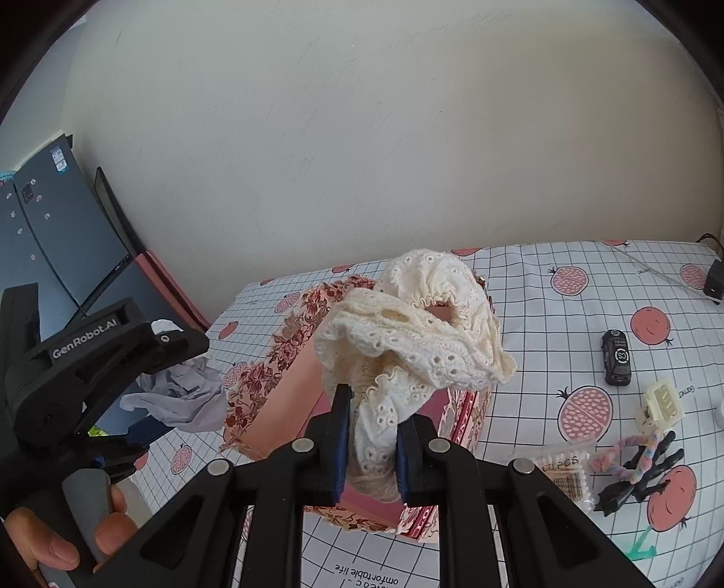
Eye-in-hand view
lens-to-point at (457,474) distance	0.06 meters
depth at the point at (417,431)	0.09 meters
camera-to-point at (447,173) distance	0.46 meters
